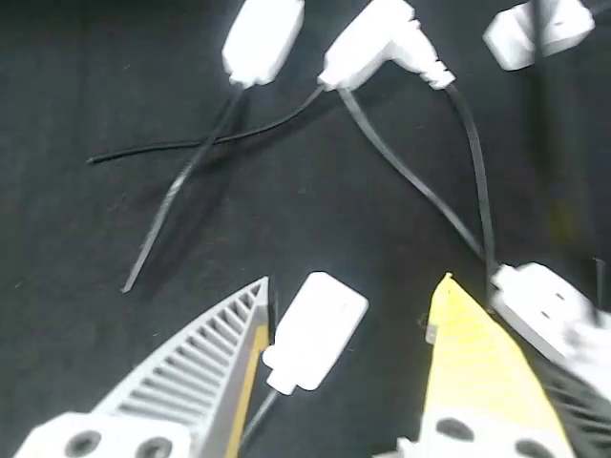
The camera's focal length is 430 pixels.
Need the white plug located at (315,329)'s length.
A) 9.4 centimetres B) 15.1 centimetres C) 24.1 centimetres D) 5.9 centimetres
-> D)
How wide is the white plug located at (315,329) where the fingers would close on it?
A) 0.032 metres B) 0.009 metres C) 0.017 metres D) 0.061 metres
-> A)
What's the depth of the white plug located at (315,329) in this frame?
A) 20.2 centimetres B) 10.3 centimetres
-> A)
